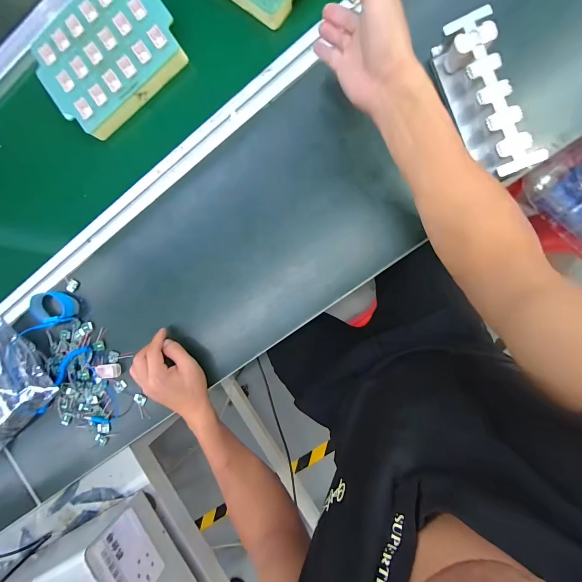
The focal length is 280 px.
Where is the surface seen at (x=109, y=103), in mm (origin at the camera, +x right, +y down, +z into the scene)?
(-287, -295, 434)

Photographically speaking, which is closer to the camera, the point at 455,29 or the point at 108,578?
the point at 455,29

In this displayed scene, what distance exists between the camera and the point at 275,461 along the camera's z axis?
1057mm

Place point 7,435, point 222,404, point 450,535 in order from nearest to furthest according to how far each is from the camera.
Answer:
1. point 450,535
2. point 7,435
3. point 222,404

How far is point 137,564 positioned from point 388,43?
78.9 cm

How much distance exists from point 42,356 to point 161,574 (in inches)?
16.93

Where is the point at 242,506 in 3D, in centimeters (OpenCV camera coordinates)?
(-6.8, 30.1, 38.3)

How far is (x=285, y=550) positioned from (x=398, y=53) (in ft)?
1.878

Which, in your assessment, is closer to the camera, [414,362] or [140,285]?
[414,362]

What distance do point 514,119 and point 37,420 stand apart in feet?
2.754

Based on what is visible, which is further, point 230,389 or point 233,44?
point 230,389

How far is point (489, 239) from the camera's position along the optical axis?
279mm

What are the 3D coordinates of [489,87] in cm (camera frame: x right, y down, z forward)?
(23.3, -23.9, 32.3)

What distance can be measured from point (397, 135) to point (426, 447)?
0.296m

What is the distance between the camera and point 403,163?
30.0cm

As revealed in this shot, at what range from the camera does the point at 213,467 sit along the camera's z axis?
1.298 ft

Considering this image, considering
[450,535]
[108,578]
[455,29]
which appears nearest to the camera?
[450,535]

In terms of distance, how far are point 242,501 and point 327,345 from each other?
0.942 feet

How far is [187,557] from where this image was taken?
54.4 cm

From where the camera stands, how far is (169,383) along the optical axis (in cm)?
38.4

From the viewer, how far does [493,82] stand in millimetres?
323

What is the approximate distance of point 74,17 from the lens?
1.415ft

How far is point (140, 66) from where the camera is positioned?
42.6 cm
